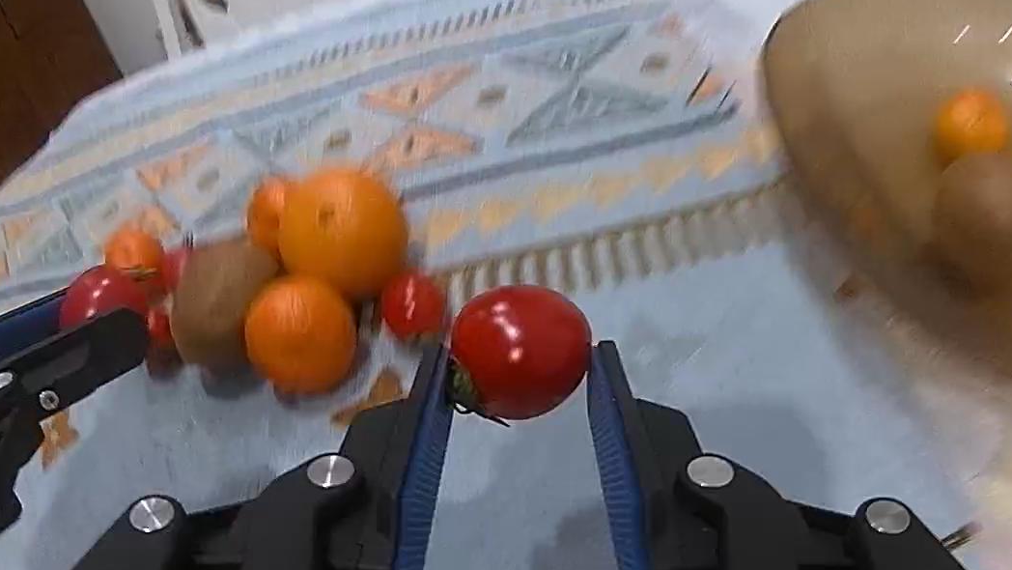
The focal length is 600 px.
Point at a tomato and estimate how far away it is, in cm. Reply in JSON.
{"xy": [518, 340], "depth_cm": 11.0}
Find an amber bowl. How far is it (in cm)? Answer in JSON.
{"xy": [861, 65], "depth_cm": 27.4}
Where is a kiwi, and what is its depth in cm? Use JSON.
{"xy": [223, 278], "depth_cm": 22.6}
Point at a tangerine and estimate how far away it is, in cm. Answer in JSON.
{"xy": [298, 331], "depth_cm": 20.8}
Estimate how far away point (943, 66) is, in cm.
26.9
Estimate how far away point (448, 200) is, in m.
0.295
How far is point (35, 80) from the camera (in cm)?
125.7
